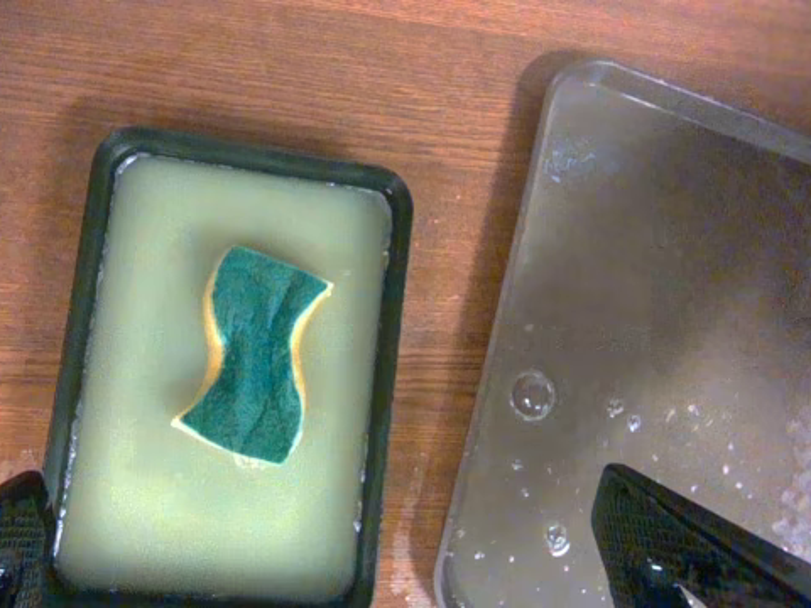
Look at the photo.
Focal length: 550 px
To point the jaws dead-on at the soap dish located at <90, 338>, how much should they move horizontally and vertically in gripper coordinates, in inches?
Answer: Left: 5.7 inches; down: 3.6 inches.
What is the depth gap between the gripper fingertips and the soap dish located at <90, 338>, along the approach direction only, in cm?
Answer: 21.9 centimeters.
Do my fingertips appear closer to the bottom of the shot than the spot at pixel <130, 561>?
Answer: No.
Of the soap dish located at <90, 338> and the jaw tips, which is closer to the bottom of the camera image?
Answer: The jaw tips.
